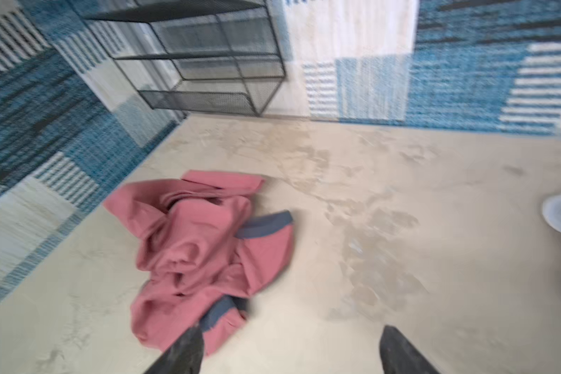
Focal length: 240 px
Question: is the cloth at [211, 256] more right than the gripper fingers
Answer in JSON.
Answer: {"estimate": false}

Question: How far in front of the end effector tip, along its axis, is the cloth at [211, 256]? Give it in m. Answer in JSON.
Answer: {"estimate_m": 0.198}

